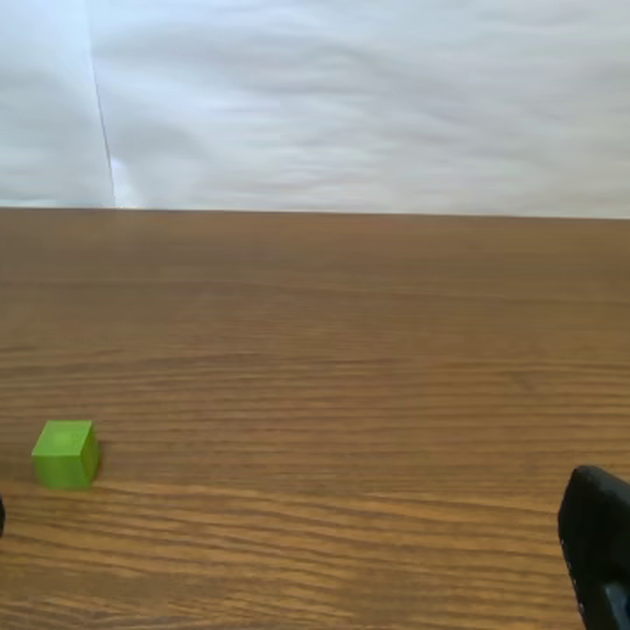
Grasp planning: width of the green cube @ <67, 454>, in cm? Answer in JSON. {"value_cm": 3.5}
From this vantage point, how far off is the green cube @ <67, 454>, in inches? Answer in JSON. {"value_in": 12.1}
